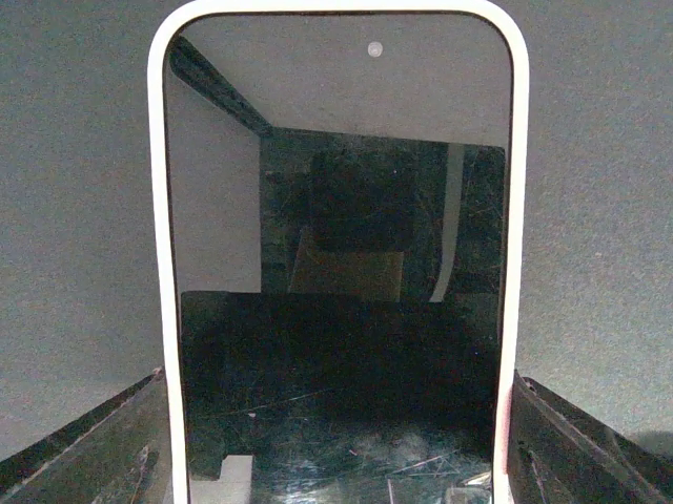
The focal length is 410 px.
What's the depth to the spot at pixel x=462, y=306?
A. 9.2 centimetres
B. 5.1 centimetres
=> A
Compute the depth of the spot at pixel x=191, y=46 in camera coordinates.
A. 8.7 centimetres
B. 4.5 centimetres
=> A
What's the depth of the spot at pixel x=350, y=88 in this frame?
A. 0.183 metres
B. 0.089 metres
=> B
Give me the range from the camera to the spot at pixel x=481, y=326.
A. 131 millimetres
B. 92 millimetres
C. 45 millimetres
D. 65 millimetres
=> B
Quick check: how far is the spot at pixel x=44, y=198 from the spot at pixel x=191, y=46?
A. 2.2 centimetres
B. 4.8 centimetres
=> B
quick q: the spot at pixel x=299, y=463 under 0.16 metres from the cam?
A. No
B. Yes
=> B
